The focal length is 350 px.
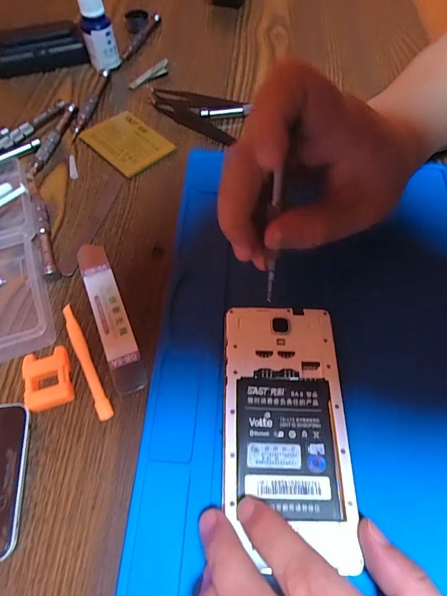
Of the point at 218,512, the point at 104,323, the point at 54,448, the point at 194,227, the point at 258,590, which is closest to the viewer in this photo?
the point at 258,590

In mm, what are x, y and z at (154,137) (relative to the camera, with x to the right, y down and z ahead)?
(-64, -148, 326)

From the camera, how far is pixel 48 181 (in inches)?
11.85

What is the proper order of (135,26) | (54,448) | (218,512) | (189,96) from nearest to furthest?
(218,512)
(54,448)
(189,96)
(135,26)

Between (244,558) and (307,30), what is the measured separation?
0.84 metres

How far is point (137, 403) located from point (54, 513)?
6.8 centimetres

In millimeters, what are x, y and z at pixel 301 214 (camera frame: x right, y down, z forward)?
(40, -43, 180)

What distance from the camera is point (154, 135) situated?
0.33m

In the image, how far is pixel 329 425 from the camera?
204mm

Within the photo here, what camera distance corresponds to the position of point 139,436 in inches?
8.14

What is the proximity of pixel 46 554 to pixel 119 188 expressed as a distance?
0.25 meters

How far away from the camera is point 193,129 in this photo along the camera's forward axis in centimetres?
33.8

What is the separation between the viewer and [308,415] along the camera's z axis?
20.7 centimetres

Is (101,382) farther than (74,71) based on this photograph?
No

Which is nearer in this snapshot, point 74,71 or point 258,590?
point 258,590

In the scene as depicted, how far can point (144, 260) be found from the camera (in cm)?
26.4

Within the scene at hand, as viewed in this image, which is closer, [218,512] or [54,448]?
[218,512]

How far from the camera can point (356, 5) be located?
65.3cm

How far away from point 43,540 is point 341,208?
23.2cm

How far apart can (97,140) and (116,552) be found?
0.31m

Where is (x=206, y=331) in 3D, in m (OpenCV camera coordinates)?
(-0.012, 0.022, 0.235)

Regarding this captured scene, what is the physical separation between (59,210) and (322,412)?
0.25 meters

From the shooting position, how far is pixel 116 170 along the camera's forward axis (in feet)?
1.01
